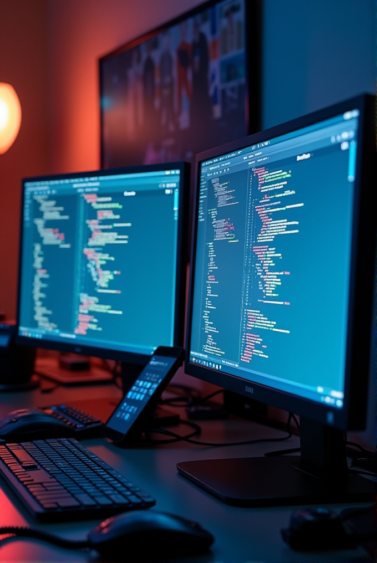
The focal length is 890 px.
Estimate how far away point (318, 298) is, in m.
0.959
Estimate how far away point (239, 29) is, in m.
1.439
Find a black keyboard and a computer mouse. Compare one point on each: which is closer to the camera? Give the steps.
Black keyboard: at (75, 420), depth ≈ 126.9 cm
Computer mouse: at (148, 536), depth ≈ 86.6 cm
Compare the depths: 86.6 < 126.9
Closer to the camera: computer mouse
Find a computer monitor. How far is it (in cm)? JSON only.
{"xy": [105, 261], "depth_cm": 137.3}
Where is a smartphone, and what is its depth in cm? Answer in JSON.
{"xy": [143, 394], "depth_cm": 121.2}
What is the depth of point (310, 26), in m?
1.315
